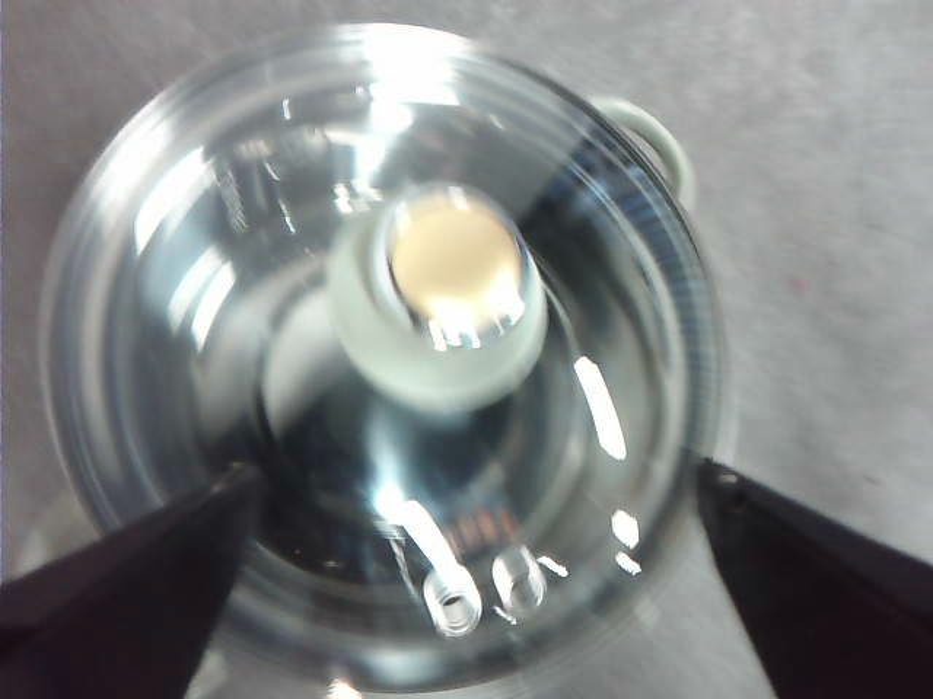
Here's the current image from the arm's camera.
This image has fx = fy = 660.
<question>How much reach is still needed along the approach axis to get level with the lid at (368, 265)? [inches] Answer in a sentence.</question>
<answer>In the pointing direction, the distance still to close between the jaws and the lid at (368, 265) is 2.7 in.</answer>
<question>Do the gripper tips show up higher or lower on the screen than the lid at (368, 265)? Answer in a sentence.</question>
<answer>The gripper tips are lower in the picture.</answer>
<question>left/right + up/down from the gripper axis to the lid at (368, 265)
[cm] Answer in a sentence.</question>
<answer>Aligning the claw with the lid at (368, 265) in gripper coordinates takes 3.1 cm to the left and 2.9 cm up.</answer>
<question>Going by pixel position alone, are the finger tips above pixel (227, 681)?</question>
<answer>Yes.</answer>
